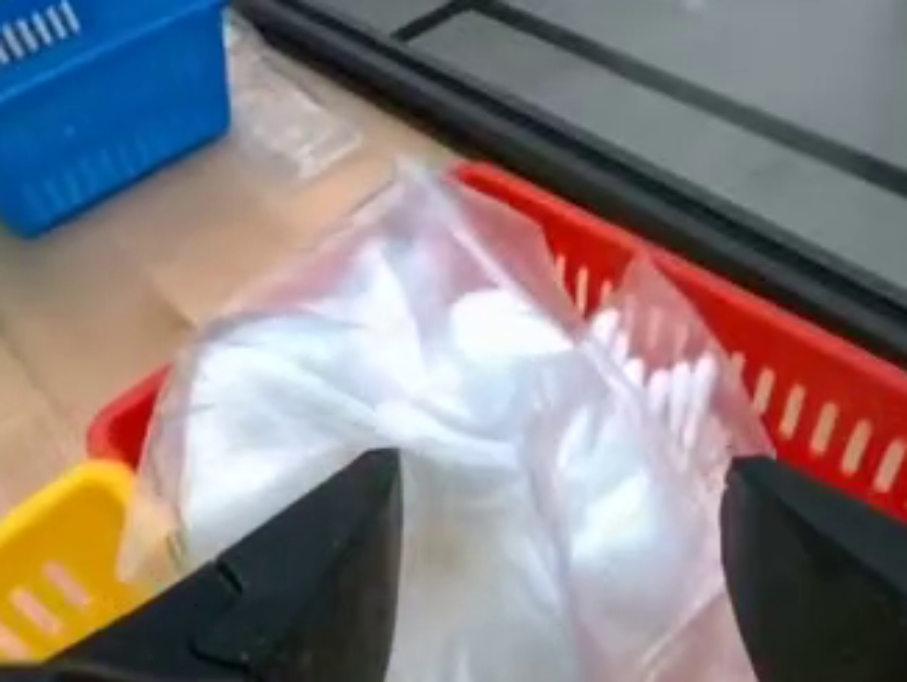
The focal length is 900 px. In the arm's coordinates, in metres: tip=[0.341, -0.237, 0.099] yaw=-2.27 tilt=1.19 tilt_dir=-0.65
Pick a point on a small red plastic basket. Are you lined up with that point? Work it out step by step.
Small red plastic basket: pixel (883, 452)
Where the gripper would land if lowered vertically: (573, 630)
Error right in the picture ≈ 0.063 m
Error up in the picture ≈ 0.044 m
Picture right, in the arm's axes = (cos(yaw), sin(yaw)) = (cos(-2.27), sin(-2.27)) = (-0.644, -0.765)
Picture up, in the arm's axes = (-sin(yaw), cos(yaw)) = (0.765, -0.644)
Move = error right · picture right + error up · picture up = 0.063 · (-0.644, -0.765) + 0.044 · (0.765, -0.644) = (-0.007, -0.077) m
New position = tip + move = (0.341, -0.237) + (-0.007, -0.077) = (0.334, -0.314) m
Length of the move = √((-0.007)² + (-0.077)²) = 0.077 m
Lined up (within 0.02 m)? 0.077 ≥ 0.02, so no
